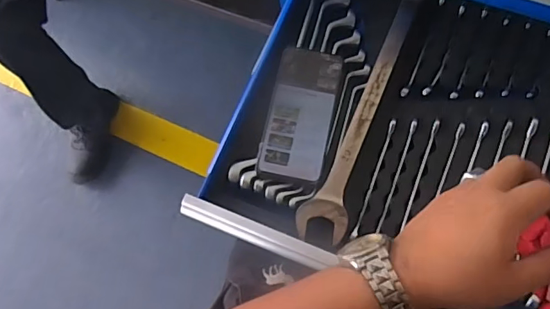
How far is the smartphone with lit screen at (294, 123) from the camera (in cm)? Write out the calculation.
Endpoints: (316, 51), (285, 181)
True size: about 15.5 cm
Size in the image = sqrt((316 - 285)^2 + (181 - 51)^2) = 134 px
Focal length: about 480 px
Depth = focal length * true size / size in the image = 480 * 15.5 / 134 = 55.5 cm
